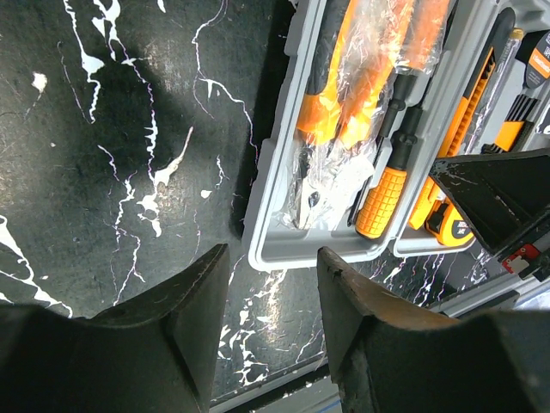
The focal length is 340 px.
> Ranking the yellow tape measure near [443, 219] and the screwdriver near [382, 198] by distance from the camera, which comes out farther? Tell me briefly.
Probably the yellow tape measure.
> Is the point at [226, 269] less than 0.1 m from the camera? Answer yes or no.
no
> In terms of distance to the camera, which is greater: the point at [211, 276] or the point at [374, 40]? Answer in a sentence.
The point at [374, 40] is farther.
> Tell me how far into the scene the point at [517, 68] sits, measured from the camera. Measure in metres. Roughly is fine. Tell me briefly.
Estimated at 0.24 m.
